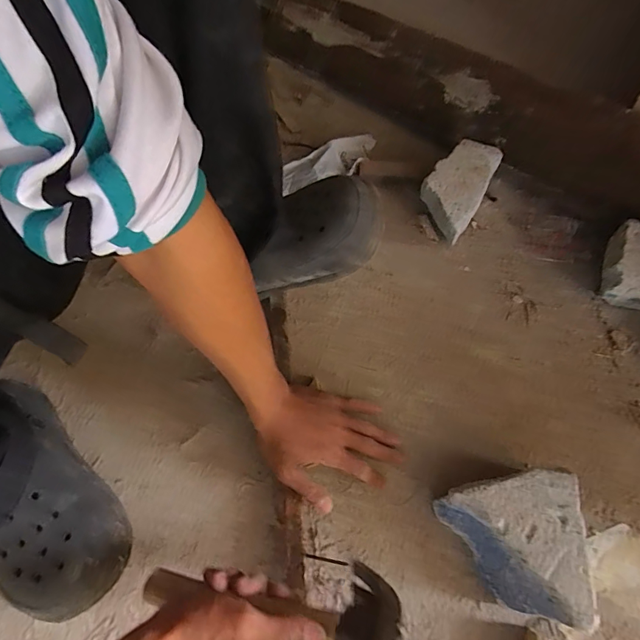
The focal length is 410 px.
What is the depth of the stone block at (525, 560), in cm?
41.7
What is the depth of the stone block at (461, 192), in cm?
60.4
